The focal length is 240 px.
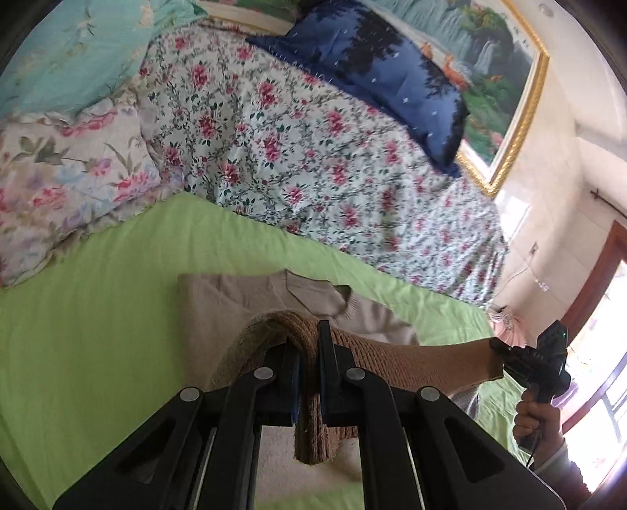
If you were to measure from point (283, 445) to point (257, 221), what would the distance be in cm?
42.8

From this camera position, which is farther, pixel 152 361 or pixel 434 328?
pixel 434 328

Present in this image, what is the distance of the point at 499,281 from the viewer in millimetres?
875

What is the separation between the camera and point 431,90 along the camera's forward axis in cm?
45.2

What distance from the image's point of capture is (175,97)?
13.54 inches

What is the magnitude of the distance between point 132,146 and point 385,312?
59.9cm

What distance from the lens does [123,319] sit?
0.725 feet

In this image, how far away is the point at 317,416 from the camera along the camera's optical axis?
0.288ft

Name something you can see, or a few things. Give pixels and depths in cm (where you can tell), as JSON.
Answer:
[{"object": "floral quilt", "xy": [298, 150], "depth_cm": 44.2}, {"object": "green sheet", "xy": [98, 298]}, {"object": "small beige knit sweater", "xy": [218, 309], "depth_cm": 29.1}, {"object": "brown ribbed hem", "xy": [412, 360]}, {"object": "gold-framed painting", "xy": [505, 90]}, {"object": "navy pillow", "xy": [375, 70], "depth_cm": 39.4}]

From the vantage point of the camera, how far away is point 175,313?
27.3 cm

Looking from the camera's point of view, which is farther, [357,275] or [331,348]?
[357,275]

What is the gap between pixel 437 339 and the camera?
21.49 inches

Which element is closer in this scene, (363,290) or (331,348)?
(331,348)

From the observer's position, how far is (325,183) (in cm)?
48.6

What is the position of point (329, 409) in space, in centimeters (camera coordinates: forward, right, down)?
(6.6, 0.6, 4.6)

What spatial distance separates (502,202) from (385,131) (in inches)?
34.66

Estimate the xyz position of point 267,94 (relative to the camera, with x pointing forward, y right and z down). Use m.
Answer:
(0.378, -0.080, -0.323)

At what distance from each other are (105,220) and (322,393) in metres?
0.41
